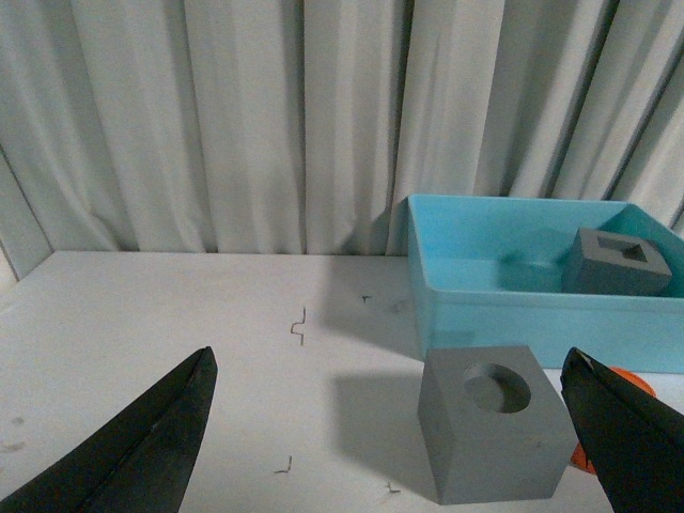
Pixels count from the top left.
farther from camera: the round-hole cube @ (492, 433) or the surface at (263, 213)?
The surface at (263, 213) lies farther out.
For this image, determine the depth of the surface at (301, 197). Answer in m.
Roughly 0.603 m.
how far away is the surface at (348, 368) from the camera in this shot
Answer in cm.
The surface at (348, 368) sits about 45.8 cm away.
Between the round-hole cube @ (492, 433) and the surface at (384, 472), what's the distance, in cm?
I get 11.0 cm.
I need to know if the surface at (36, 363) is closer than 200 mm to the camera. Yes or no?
No
